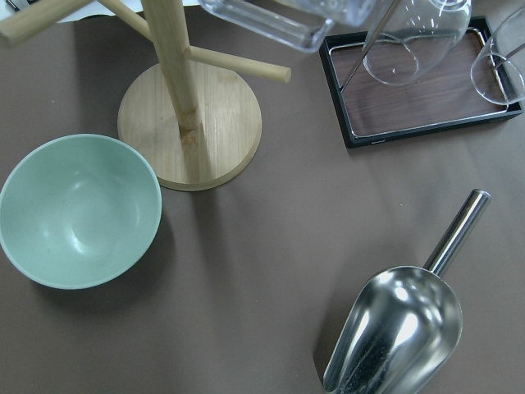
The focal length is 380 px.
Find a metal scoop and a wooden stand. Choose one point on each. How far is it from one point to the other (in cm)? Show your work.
Metal scoop: pixel (403, 329), depth ≈ 34.9 cm
Wooden stand: pixel (190, 123), depth ≈ 37.7 cm
Difference in the image plane ≈ 28.0 cm
Depth difference = 37.7 − 34.9 = 2.8 cm
Distance = √(difference in the image plane² + depth difference²) = √(28.0² + 2.8²) = 28.1 cm
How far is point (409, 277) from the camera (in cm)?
35.0
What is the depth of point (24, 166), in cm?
32.4
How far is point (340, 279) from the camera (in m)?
0.38
